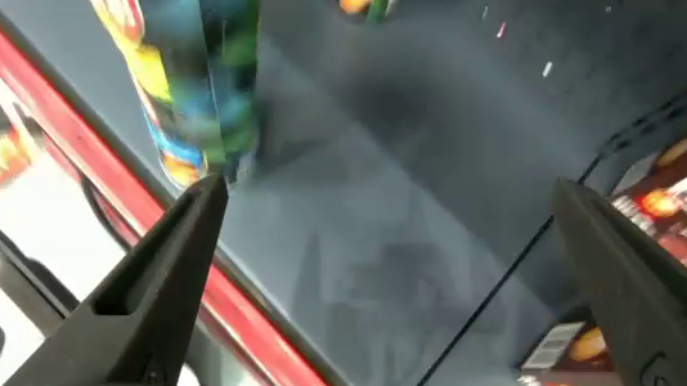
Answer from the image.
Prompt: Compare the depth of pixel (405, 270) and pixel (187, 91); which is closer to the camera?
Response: pixel (187, 91)

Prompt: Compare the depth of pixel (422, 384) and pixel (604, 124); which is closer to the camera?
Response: pixel (422, 384)

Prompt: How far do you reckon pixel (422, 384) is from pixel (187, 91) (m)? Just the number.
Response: 0.216

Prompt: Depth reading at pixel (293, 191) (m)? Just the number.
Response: 0.296

